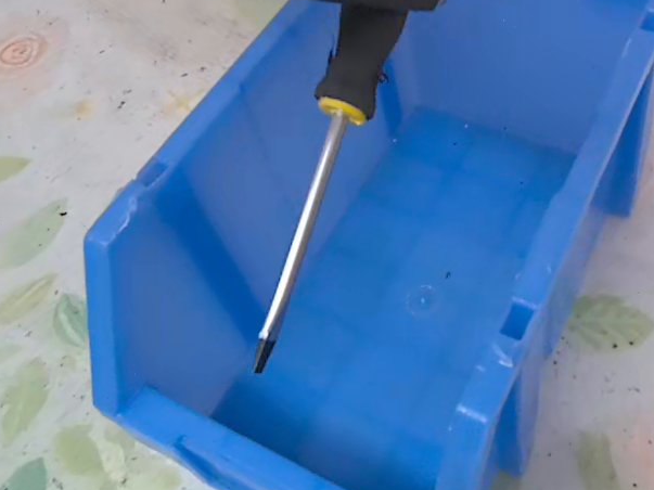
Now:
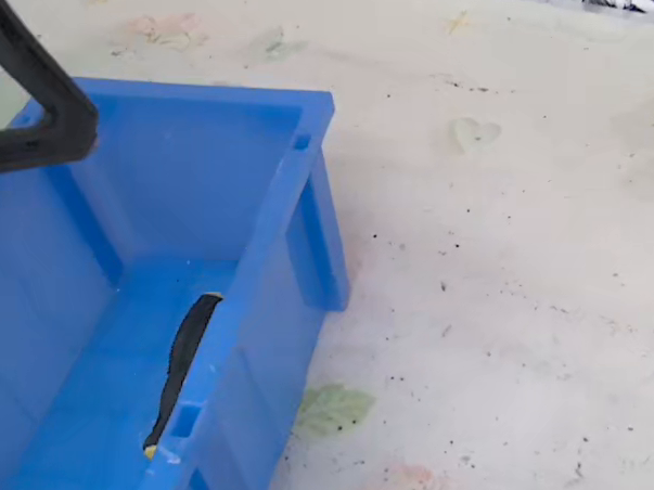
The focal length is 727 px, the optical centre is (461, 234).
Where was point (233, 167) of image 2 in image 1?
[549, 35]
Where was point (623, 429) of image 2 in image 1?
out of view
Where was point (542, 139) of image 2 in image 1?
out of view
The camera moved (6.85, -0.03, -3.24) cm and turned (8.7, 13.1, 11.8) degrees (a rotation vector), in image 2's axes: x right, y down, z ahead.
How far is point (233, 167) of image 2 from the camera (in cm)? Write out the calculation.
Same point in image 1: (549, 35)
Lens distortion: small, but non-square pixels can throw off triangulation
Depth ≈ 38.1 cm
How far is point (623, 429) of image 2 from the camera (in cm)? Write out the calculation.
Same point in image 1: out of view, so can't triangulate
Depth ≈ 35.5 cm
